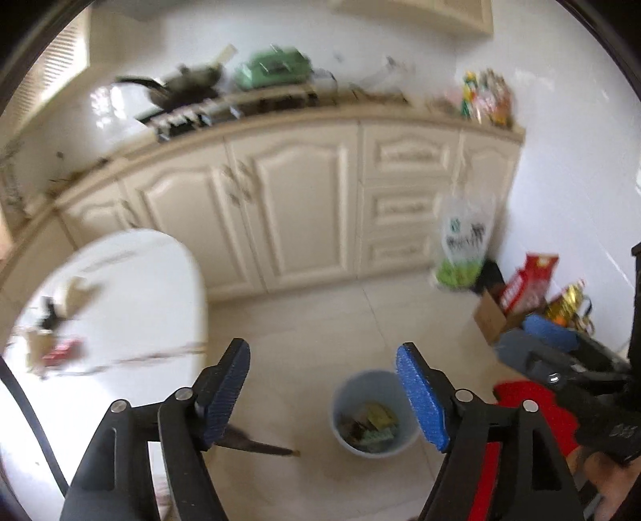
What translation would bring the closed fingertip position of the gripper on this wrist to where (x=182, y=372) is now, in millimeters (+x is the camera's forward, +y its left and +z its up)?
(51, 114, -40)

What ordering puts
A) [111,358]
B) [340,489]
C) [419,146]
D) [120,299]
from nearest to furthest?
[111,358] < [120,299] < [340,489] < [419,146]

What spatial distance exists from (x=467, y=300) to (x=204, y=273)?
3.841ft

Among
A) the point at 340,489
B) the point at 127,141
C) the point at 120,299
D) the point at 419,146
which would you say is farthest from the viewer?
the point at 127,141

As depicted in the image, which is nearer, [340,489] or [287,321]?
[340,489]

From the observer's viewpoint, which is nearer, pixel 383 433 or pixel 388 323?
pixel 383 433

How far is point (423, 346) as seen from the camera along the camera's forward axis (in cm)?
92.8

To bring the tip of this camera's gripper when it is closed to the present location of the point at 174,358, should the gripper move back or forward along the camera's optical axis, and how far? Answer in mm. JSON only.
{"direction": "forward", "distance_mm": 61}

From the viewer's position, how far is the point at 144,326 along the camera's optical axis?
0.217m

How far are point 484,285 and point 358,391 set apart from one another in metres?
0.885

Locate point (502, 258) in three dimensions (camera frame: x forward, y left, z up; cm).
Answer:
(108.3, -96.2, 13.3)

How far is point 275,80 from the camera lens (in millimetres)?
564

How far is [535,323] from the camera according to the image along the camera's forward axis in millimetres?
168

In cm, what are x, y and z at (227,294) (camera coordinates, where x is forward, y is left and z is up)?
(100.9, 38.1, -4.5)

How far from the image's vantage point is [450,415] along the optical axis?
6.6 cm

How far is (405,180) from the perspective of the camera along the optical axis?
0.802 metres

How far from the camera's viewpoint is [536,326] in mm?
166

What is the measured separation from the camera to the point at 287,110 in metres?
0.642

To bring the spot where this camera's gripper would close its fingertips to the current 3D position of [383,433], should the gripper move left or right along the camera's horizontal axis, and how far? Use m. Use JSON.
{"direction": "right", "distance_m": 0.195}

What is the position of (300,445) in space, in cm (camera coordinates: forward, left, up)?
(68.7, 5.9, -50.9)

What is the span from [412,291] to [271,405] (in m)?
0.789

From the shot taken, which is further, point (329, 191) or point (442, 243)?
point (442, 243)

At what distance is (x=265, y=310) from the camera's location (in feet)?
3.574

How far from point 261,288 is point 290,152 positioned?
0.562 meters

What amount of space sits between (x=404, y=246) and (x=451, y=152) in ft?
1.452

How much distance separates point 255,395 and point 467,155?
1174mm

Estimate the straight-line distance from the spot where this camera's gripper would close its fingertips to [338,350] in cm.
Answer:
84.1
